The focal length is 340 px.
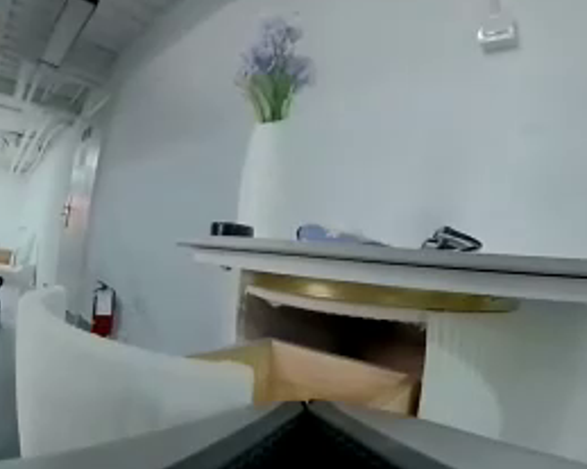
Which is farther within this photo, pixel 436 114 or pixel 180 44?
pixel 180 44

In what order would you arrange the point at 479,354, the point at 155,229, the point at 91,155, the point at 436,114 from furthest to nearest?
the point at 91,155, the point at 155,229, the point at 436,114, the point at 479,354

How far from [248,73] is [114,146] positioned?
238.7cm

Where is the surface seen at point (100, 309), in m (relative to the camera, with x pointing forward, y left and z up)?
(1.817, 1.106, -0.428)

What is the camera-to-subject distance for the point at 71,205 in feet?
10.16

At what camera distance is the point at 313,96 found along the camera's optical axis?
1070 mm

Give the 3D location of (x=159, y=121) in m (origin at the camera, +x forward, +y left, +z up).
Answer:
(1.882, 0.781, 0.657)

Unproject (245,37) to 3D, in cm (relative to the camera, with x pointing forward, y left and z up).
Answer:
(140.3, 21.9, 87.9)

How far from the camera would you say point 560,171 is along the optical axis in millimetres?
581

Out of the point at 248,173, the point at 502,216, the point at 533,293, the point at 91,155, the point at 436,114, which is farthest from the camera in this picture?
the point at 91,155

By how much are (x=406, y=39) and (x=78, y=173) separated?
130.13 inches

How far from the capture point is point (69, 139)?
3724 millimetres

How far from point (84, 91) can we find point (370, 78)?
12.512ft

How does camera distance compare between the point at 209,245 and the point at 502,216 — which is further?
the point at 502,216

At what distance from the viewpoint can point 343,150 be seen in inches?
38.02

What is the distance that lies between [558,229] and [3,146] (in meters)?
6.41

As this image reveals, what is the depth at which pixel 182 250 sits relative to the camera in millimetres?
1512

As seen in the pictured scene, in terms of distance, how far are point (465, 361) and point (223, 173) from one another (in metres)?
1.23

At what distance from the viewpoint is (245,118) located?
51.95 inches

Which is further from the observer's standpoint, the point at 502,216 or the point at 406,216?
the point at 406,216

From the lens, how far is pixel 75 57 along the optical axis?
270.7 centimetres

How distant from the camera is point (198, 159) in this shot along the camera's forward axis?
59.90 inches

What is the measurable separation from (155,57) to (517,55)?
2.24 meters
